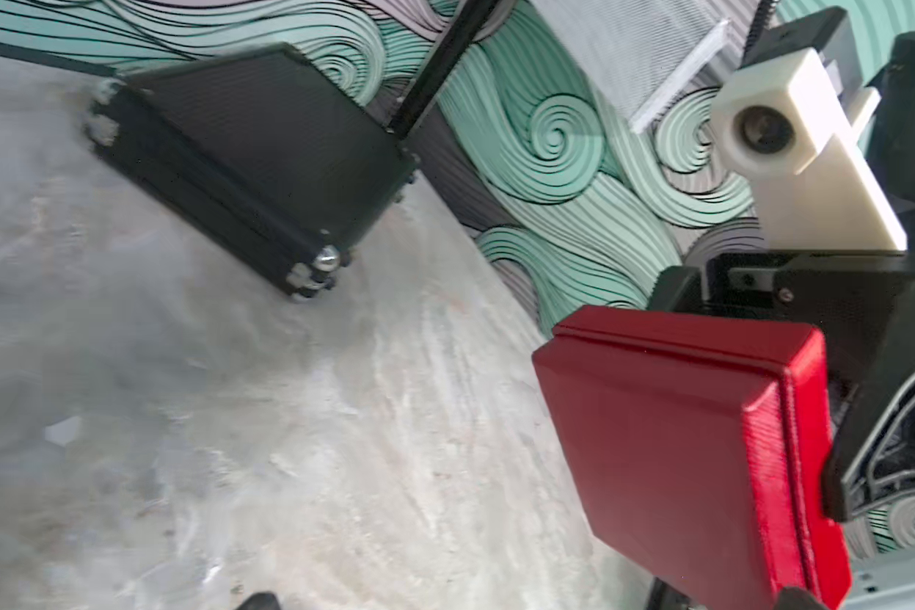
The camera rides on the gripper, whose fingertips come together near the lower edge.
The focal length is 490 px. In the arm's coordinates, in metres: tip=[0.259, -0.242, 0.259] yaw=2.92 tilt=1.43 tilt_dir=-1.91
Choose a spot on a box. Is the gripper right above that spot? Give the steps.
Box: pixel (668, 470)
Spot straight below the gripper: below the image
Error right in the image ≈ 0.048 m
Error up in the image ≈ 0.048 m
Image right, in the arm's axes = (cos(yaw), sin(yaw)) = (cos(2.92), sin(2.92)) = (-0.976, 0.220)
Image up, in the arm's axes = (-sin(yaw), cos(yaw)) = (-0.220, -0.976)
Move = error right × image right + error up × image up = 0.048 × (-0.976, 0.220) + 0.048 × (-0.220, -0.976) = (-0.057, -0.036) m
Goal = tip + move = (0.259, -0.242) + (-0.057, -0.036) = (0.202, -0.278) m
Distance to move = √((-0.057)² + (-0.036)²) = 0.067 m
Lined up (within 0.02 m)? 0.067 ≥ 0.02, so no
